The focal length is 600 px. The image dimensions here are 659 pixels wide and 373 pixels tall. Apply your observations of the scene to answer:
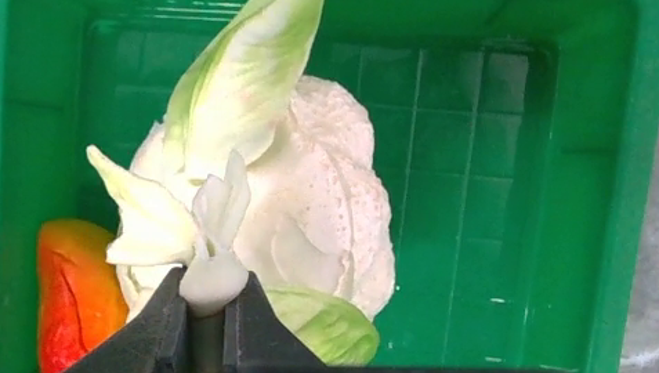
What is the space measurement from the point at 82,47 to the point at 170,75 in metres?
0.04

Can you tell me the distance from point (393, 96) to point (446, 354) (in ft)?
0.40

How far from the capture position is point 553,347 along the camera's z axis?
25.3 centimetres

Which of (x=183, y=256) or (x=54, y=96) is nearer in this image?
(x=183, y=256)

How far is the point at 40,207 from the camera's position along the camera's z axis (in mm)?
248

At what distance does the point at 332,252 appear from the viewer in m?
0.18

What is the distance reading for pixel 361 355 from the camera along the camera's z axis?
0.18 metres

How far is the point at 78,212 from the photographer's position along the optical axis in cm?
27.9

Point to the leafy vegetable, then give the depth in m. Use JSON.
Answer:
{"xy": [293, 196], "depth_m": 0.180}

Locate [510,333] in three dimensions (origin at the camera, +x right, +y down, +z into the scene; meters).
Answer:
(0.080, 0.066, 0.282)

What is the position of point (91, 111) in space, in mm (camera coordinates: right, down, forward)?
(-115, -37, 278)

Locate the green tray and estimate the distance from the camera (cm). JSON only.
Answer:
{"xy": [611, 155], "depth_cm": 22.4}

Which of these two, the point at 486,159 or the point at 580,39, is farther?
the point at 486,159

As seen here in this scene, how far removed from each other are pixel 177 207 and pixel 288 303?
1.63 inches

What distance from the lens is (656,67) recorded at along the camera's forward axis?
215mm

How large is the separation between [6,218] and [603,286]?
22.4 cm

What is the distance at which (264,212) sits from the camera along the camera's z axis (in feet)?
0.57

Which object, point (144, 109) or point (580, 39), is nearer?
point (580, 39)

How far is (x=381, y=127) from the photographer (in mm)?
278
